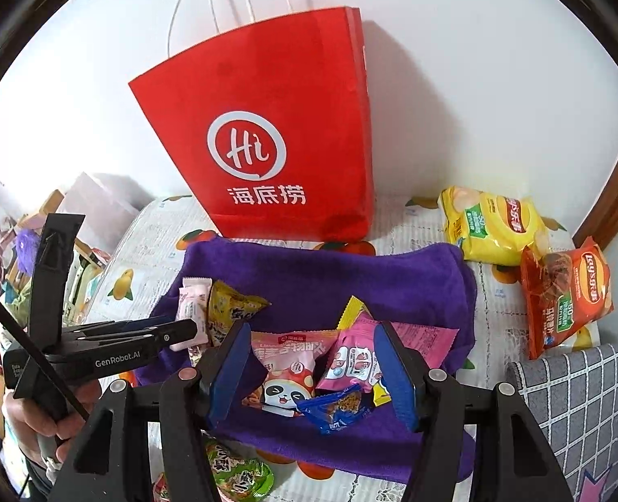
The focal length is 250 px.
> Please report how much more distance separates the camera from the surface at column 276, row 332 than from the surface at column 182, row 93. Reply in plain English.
Behind the surface at column 182, row 93, at a greater camera distance, sits the surface at column 276, row 332, by 8.3 cm.
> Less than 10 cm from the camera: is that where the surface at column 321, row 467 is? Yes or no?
no
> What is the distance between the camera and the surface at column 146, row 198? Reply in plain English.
The distance between the lens and the surface at column 146, row 198 is 51.6 cm.
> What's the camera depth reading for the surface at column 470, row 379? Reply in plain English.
The surface at column 470, row 379 is at a depth of 19.0 cm.
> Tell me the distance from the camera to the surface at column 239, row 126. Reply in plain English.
Along the camera's viewing axis, the surface at column 239, row 126 is 20.4 cm out.
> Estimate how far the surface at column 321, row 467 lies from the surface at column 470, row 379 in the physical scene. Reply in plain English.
Going straight from the surface at column 470, row 379 to the surface at column 321, row 467 covers 17.0 cm.
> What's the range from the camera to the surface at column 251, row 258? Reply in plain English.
Looking through the camera, the surface at column 251, row 258 is about 30.2 cm away.
